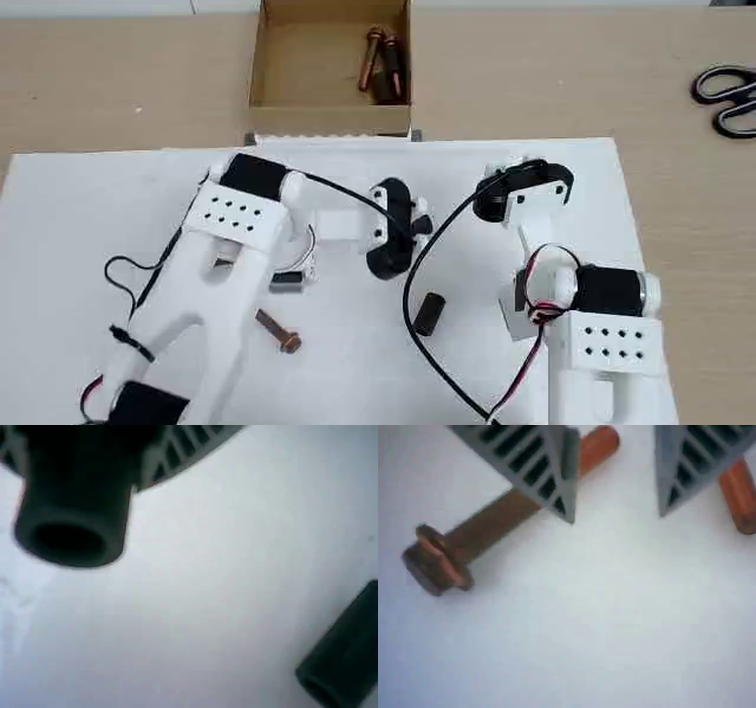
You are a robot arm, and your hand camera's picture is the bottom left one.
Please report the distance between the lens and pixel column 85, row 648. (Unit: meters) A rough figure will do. 0.20 meters
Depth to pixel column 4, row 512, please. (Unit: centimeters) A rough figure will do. 18 centimeters
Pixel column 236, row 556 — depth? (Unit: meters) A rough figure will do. 0.19 meters
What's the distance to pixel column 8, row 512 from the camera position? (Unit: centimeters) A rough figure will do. 18 centimeters
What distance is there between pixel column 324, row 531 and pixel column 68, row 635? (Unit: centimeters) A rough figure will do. 20 centimeters
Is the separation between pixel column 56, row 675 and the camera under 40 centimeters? Yes
